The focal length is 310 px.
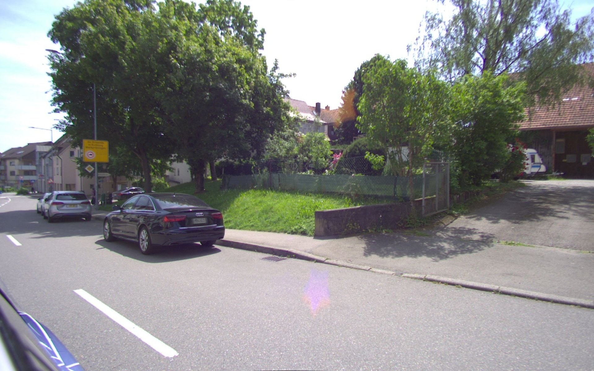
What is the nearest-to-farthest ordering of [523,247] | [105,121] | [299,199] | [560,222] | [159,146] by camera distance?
[523,247] → [560,222] → [299,199] → [105,121] → [159,146]

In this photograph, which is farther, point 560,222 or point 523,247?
point 560,222

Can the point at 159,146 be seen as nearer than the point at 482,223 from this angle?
No

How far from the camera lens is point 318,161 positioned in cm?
1783

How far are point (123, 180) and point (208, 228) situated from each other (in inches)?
1992

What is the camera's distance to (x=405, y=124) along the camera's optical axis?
29.6 ft

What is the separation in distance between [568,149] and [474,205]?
23999 millimetres

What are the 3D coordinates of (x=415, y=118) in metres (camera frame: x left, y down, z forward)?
(-3.35, -1.76, 8.45)

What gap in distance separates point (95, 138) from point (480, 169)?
25544mm

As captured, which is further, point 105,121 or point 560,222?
point 105,121

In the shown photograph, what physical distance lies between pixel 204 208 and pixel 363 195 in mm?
4826

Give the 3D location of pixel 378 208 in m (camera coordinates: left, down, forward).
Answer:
(-2.30, 0.64, 8.28)

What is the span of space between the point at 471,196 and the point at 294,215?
6855 mm

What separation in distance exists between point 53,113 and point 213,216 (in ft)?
81.7

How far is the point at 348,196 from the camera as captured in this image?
33.5 feet

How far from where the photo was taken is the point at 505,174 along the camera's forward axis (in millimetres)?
16253

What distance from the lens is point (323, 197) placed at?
10.9m

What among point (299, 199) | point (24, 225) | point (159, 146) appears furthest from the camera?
point (159, 146)

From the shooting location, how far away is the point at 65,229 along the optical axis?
1335 cm

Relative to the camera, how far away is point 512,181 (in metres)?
16.4

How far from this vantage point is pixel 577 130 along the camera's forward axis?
24714 mm

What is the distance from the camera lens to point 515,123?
35.9 feet

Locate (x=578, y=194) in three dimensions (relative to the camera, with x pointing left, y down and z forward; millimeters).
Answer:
(-11209, 386, 12104)
